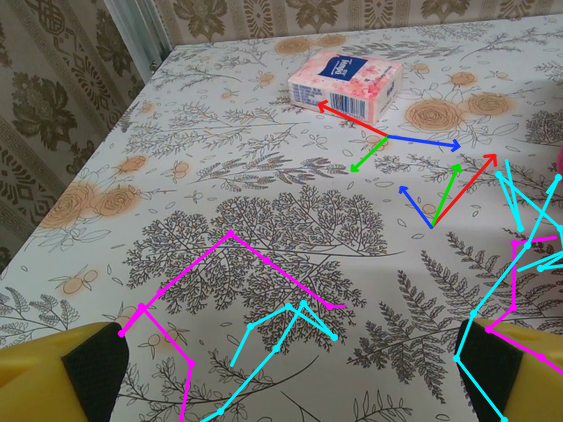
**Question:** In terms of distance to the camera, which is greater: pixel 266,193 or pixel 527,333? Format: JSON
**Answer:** {"value": "pixel 266,193"}

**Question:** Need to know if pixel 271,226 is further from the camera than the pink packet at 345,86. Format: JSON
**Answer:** {"value": false}

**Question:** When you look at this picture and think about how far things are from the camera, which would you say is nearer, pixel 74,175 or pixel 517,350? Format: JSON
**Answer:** {"value": "pixel 517,350"}

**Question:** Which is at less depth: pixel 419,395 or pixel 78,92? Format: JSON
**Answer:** {"value": "pixel 419,395"}

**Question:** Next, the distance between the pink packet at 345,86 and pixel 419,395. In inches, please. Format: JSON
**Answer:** {"value_in": 7.9}

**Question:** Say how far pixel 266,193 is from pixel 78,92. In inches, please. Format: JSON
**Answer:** {"value_in": 10.3}

